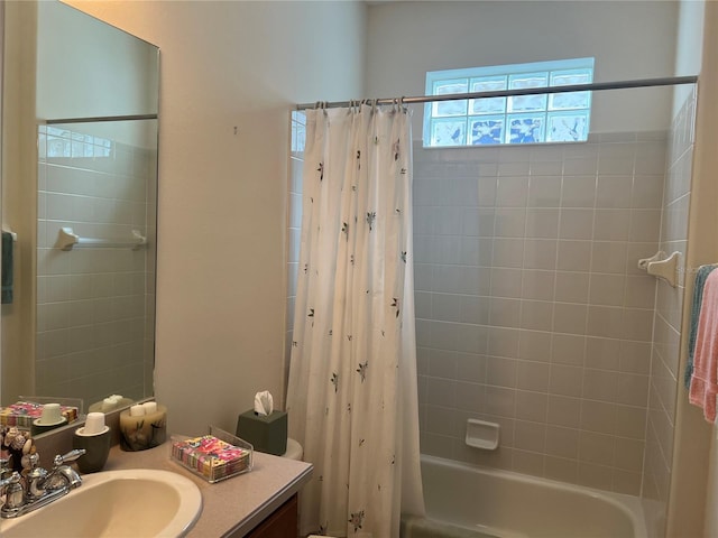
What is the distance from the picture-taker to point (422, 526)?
83.7 inches

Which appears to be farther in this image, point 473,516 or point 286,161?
point 473,516

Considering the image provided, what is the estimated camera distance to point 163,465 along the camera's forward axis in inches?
54.2

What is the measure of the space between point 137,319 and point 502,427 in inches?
78.6

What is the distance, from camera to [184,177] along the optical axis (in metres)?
1.70

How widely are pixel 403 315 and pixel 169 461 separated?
40.4 inches

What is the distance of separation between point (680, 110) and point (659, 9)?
0.70 m

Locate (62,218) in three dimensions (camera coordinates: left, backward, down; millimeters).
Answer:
(758, -1331, -130)

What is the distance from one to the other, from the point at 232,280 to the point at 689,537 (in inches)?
72.8

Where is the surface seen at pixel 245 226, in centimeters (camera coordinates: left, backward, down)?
(44, -200, -16)

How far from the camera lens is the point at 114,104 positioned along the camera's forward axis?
4.83 ft

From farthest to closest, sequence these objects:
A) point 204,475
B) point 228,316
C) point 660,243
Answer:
point 660,243, point 228,316, point 204,475

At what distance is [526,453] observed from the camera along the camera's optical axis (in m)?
2.74

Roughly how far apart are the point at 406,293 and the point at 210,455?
1005 mm

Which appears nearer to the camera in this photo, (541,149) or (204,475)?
(204,475)

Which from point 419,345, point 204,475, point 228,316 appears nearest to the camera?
point 204,475

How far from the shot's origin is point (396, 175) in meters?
2.03

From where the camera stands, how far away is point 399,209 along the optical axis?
2027 millimetres

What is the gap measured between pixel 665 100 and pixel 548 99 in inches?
21.4

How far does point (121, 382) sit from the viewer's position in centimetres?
153

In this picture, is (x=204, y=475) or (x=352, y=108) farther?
(x=352, y=108)

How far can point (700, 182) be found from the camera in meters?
1.75

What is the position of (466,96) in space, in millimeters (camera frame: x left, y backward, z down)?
(-429, -2088, -690)
